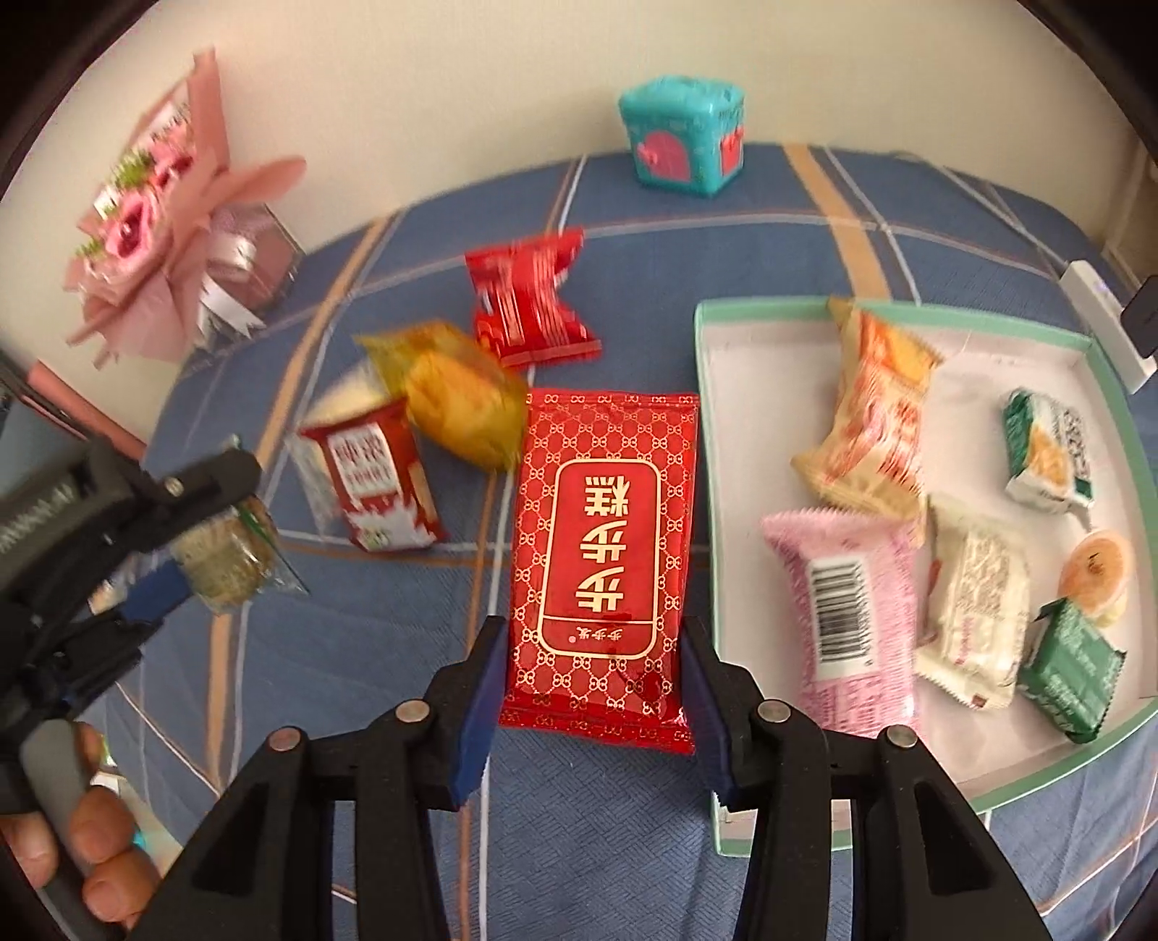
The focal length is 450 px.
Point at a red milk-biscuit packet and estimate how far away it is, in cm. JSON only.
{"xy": [601, 547], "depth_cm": 11.7}
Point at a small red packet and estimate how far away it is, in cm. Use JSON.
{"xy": [525, 325], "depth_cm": 23.5}
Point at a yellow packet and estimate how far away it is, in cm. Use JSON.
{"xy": [866, 465], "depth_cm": 15.6}
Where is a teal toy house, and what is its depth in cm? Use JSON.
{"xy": [677, 158], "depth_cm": 25.6}
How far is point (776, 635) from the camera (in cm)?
15.8
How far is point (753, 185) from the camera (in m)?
0.26
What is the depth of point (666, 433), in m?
0.12
